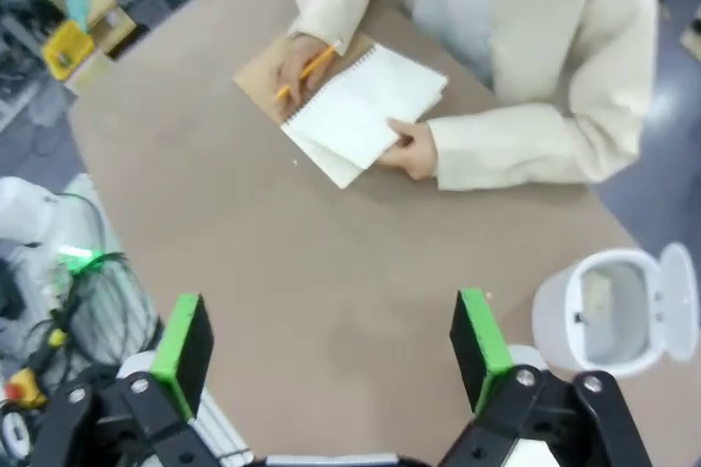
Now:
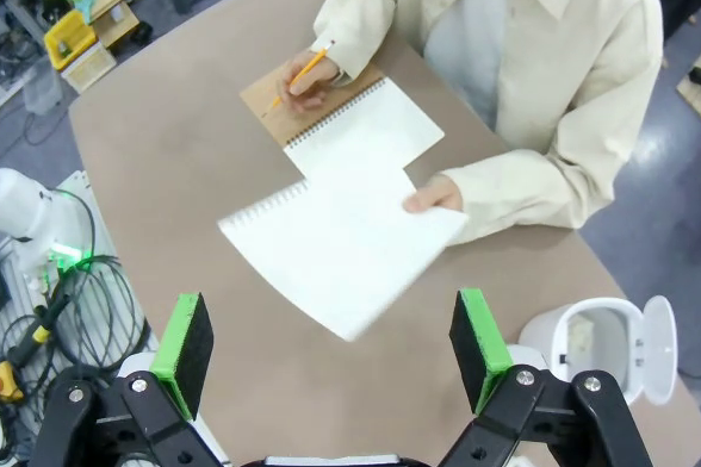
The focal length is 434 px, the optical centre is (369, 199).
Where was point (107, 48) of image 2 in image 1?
[107, 54]
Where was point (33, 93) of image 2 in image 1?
[39, 106]
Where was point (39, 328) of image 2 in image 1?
[56, 331]
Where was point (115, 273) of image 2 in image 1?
[125, 269]
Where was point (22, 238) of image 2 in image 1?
[31, 244]
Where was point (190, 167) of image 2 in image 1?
[188, 155]
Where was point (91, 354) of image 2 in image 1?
[109, 352]
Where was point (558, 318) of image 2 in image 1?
[572, 274]
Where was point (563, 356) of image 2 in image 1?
[578, 314]
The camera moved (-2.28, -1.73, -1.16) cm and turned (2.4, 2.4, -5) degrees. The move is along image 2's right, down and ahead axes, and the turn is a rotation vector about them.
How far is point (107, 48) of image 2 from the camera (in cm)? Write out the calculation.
Same point in image 1: (107, 54)
Lens distortion: too large to triangulate
Estimated depth: about 171.5 cm
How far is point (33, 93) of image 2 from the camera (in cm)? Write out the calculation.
Same point in image 1: (39, 106)
Lens distortion: too large to triangulate
Estimated depth: about 174.5 cm
